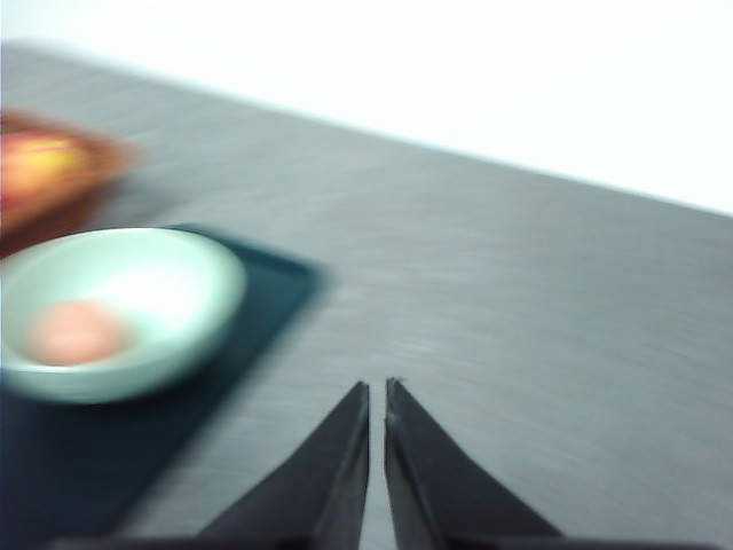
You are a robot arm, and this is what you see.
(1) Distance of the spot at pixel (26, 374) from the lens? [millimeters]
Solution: 258 mm
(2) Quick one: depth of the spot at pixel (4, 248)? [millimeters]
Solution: 376 mm
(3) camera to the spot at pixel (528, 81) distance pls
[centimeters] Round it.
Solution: 61 cm
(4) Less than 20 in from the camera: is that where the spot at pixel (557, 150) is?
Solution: no
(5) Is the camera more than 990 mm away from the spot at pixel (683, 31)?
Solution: no
